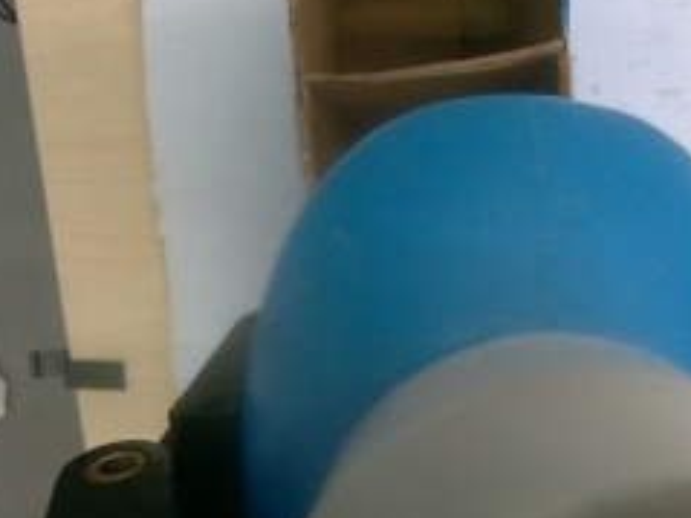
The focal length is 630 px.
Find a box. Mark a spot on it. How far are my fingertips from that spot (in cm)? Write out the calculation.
Where the fingertips would meet: pixel (461, 369), depth ≈ 11.4 cm
Box: pixel (432, 24), depth ≈ 37.3 cm
Ahead = object depth - fingertip depth = 37.3 - 11.4 = 25.9 cm
Right of the fingertips ≈ 0.5 cm
Down from the fingertips ≈ -18.8 cm
Total distance = sqrt(ahead^2 + right^2 + down^2) = sqrt(25.9^2 + 0.5^2 + (-18.8)^2) = 32.0 cm
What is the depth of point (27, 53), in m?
0.402
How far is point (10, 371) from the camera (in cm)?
113.4
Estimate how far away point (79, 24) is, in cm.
39.4
